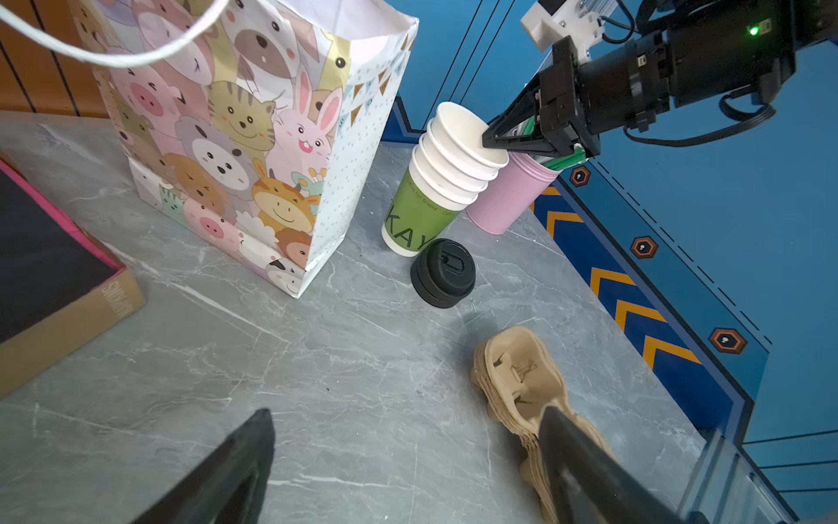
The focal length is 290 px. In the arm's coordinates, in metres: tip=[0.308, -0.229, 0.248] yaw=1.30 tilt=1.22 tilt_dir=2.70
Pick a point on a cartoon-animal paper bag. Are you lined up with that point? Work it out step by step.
Cartoon-animal paper bag: at (248, 122)
Where the gripper would land, going straight down: (298, 490)
Error right in the picture: about -0.106 m
Error up in the picture: about 0.180 m
Picture right, in the arm's axes = (cos(yaw), sin(yaw)) = (cos(1.30), sin(1.30)) = (0.267, 0.964)
Picture up, in the arm's axes = (-sin(yaw), cos(yaw)) = (-0.964, 0.267)
Move = error right * picture right + error up * picture up = -0.106 * (0.267, 0.964) + 0.180 * (-0.964, 0.267) = (-0.202, -0.054) m
Goal = tip + move = (0.308, -0.229) + (-0.202, -0.054) = (0.106, -0.283) m
Length of the move = sqrt((-0.202)^2 + (-0.054)^2) = 0.209 m
Lined up (within 0.02 m)? 0.209 >= 0.02, so no
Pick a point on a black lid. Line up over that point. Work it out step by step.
Black lid: at (443, 270)
Where the gripper would land, going straight down: (298, 490)
Error right in the picture: about 0.131 m
Error up in the picture: about 0.228 m
Picture right, in the arm's axes = (cos(yaw), sin(yaw)) = (cos(1.30), sin(1.30)) = (0.267, 0.964)
Picture up, in the arm's axes = (-sin(yaw), cos(yaw)) = (-0.964, 0.267)
Move = error right * picture right + error up * picture up = 0.131 * (0.267, 0.964) + 0.228 * (-0.964, 0.267) = (-0.185, 0.187) m
Goal = tip + move = (0.308, -0.229) + (-0.185, 0.187) = (0.123, -0.042) m
Length of the move = sqrt((-0.185)^2 + 0.187^2) = 0.263 m
Lined up before the move (within 0.02 m)? 0.263 >= 0.02, so no
